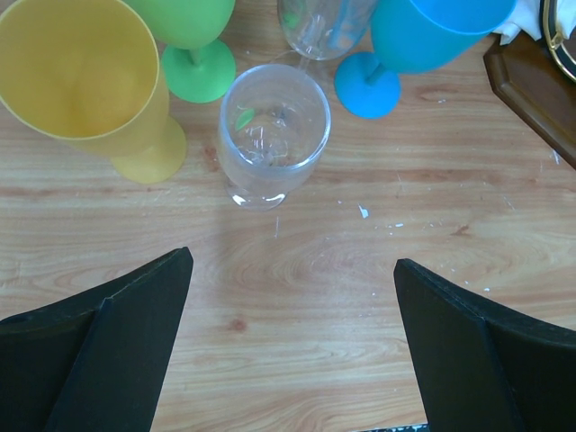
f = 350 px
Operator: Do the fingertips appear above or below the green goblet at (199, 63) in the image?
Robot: Below
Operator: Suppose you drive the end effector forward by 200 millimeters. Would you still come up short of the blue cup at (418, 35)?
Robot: No
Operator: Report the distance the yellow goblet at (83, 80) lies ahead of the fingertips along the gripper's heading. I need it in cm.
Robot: Around 14.7 centimeters
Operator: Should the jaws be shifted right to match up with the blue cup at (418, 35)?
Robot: Yes
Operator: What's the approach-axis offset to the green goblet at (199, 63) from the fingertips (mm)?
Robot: Around 258 millimeters
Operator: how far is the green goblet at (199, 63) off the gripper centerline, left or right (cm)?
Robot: 9.9 centimeters left
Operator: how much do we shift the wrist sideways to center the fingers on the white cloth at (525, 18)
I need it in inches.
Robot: 9.7 inches right
